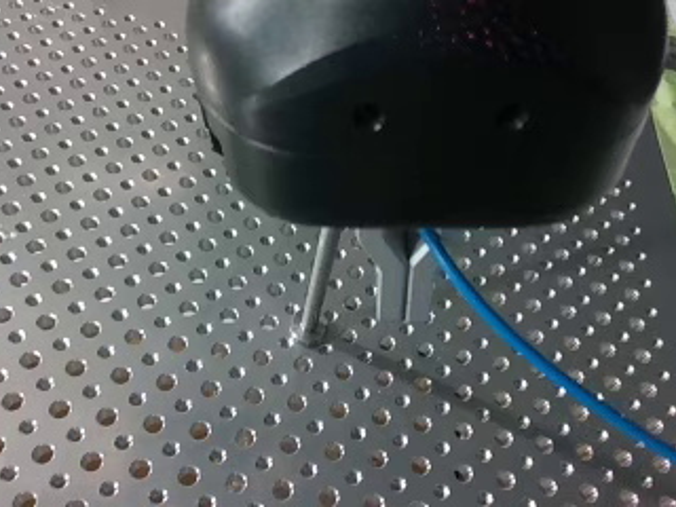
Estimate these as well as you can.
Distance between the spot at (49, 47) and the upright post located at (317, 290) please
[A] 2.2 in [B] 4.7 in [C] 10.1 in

[C]

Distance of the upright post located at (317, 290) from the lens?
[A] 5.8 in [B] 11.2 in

[B]

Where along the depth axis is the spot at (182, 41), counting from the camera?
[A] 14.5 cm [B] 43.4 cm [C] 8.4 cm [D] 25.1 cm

[B]

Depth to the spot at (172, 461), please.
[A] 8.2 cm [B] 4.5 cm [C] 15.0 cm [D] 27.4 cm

[D]

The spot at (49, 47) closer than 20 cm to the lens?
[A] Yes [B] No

[B]

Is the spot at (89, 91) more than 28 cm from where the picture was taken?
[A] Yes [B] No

[A]

